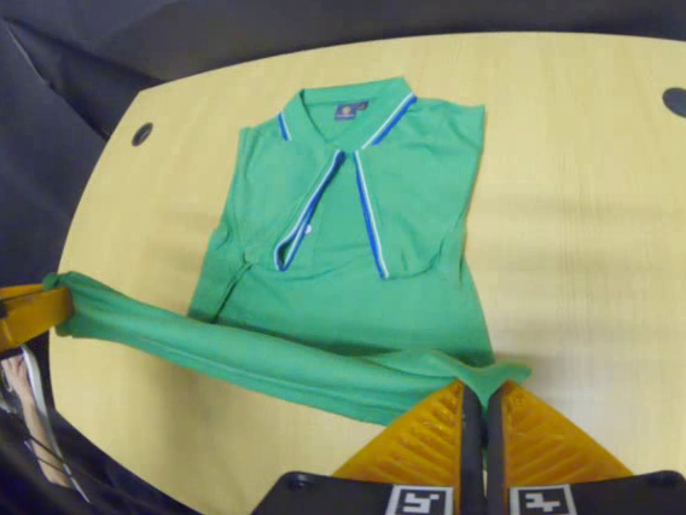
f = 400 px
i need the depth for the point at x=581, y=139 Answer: 320 mm from the camera.
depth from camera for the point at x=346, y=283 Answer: Roughly 356 mm from the viewpoint.
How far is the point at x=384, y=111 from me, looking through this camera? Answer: Maybe 414 mm.
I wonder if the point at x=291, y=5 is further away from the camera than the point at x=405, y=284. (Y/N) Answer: Y.
